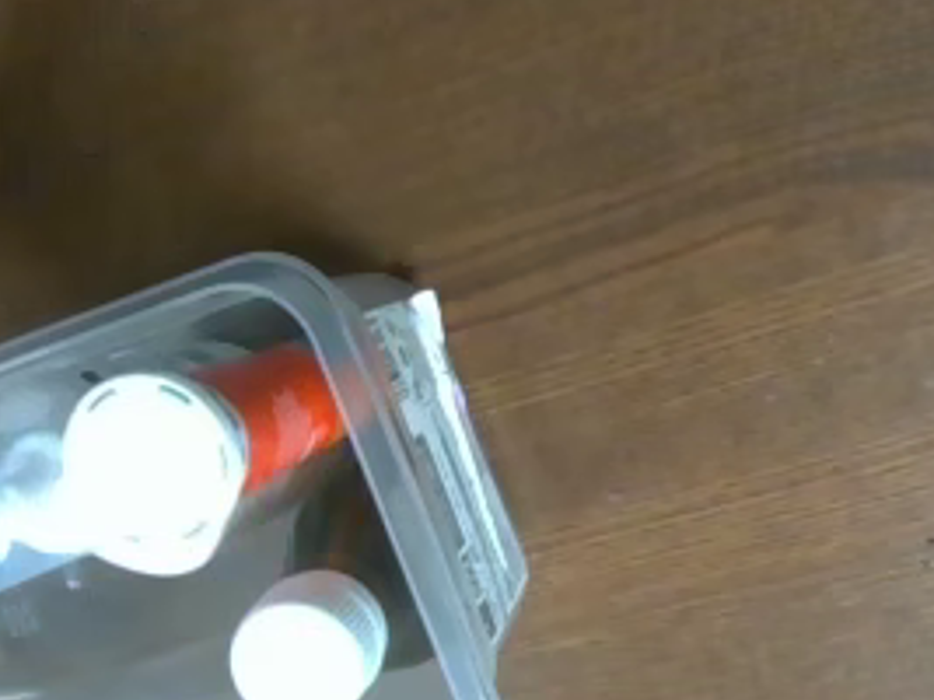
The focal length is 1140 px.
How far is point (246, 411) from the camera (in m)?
0.229
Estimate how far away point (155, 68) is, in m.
0.344
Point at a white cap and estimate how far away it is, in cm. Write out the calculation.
Location: (309, 645)
Opposite edges: (260, 600), (359, 699)
Apparent size = √((359 − 260)² + (699 − 600)²) = 140 px
Real size ≈ 3.0 cm
Distance = focal length × real size / apparent size = 1140 × 3.0 / 140 = 24.4 cm
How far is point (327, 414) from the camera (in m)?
0.264
